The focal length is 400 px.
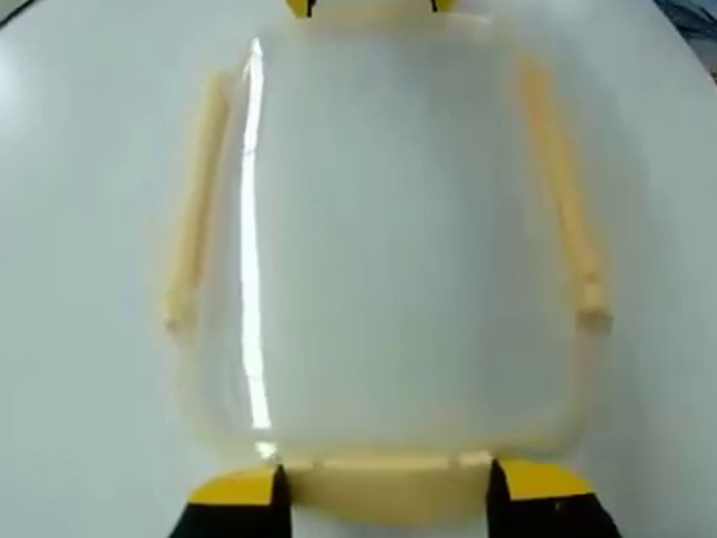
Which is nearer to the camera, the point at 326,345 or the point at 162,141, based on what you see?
the point at 326,345

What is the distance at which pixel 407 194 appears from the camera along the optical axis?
0.488ft

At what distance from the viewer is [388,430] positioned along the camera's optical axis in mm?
122

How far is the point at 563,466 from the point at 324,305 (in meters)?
0.101

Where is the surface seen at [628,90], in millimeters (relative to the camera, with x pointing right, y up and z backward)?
(139, 96, -160)

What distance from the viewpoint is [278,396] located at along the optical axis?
129mm

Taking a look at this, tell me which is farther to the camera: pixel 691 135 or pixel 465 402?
pixel 691 135

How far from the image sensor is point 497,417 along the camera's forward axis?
0.120 metres

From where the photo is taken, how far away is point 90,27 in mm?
229

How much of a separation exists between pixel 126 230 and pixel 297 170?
3.21 inches

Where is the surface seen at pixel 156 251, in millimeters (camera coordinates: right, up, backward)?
(-83, 7, -151)

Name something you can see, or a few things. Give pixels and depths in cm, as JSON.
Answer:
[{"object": "storage box", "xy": [383, 234], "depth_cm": 14.4}]

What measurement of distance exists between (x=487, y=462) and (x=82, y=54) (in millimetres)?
347

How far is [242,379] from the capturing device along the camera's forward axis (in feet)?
0.432

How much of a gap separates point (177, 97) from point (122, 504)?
0.623 feet

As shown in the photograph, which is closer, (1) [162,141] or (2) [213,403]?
(2) [213,403]

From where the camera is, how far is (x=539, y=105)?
159mm

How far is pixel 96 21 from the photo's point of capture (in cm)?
23.1
